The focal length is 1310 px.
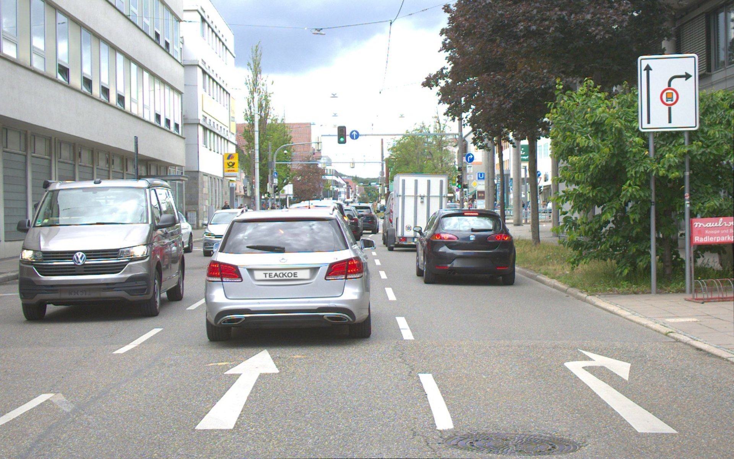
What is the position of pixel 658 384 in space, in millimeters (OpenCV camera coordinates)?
(2517, 1364, 11230)

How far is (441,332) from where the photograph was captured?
615 inches

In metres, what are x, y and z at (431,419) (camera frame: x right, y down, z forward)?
(0.47, 1.34, 9.11)

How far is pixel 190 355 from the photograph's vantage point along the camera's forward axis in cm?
1345

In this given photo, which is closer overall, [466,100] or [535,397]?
[535,397]

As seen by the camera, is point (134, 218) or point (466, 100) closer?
point (134, 218)

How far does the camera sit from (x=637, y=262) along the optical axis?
21342mm

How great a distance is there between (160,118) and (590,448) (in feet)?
179

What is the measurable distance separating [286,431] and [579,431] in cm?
197

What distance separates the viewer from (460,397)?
1029 cm

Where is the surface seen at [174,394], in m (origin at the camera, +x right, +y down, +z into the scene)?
(-1.53, 1.36, 10.55)

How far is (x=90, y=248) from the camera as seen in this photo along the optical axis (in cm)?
1813

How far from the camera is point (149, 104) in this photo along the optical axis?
58099mm

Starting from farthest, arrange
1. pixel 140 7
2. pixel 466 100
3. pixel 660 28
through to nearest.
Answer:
1. pixel 140 7
2. pixel 466 100
3. pixel 660 28

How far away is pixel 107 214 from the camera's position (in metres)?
20.3

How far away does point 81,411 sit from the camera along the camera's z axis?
31.7ft

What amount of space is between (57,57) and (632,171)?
24.1 metres

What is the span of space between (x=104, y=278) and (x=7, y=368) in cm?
540

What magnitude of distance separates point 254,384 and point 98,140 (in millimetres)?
37829

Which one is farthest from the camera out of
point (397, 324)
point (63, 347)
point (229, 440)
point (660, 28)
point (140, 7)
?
point (140, 7)

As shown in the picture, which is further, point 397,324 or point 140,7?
point 140,7

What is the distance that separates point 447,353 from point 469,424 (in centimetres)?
442

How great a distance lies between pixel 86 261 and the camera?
18.1m
